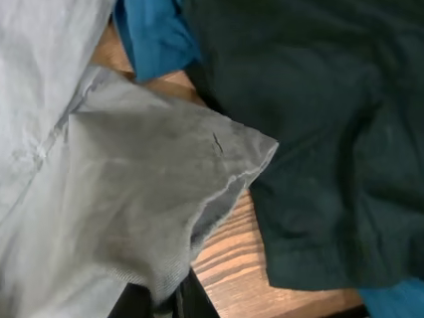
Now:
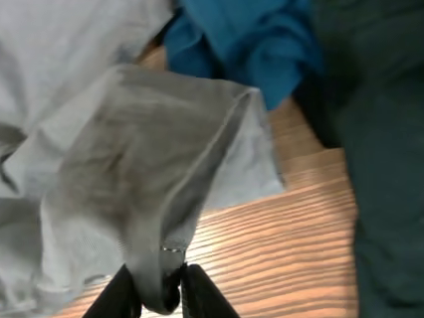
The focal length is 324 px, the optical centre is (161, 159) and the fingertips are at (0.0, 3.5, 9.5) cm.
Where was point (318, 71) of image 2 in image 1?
[199, 59]
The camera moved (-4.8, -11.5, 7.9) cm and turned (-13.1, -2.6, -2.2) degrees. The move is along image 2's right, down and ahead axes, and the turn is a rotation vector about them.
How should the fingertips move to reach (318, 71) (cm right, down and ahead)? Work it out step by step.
In image 1: (199, 59)
Lens distortion: small
Without the rotation = (199, 59) rotated by (13.1, 2.6, 2.2) degrees = (225, -29)
Parallax in y = -29 − 71 = -100 px
Pixels from centre = -29 − 159 = -188 px
Depth = (focal length × move down − pixels from centre × move ahead) ÷ parallax = (324 × (-11.5) − (-188) × 7.9) ÷ (-100) = (-3726 − (-1485.2)) ÷ (-100) = -2240.8 ÷ (-100) = 22.4 cm
Right of the camera ≈ 11.0 cm
Down from the camera ≈ -6.2 cm
From the fingertips = (right, down, depth) − fingertips = (11.0, -6.2, 22.4) − (0.0, 3.5, 9.5) = (11.0, -9.7, 12.9) cm
Would the fingertips close on that exact spot? no
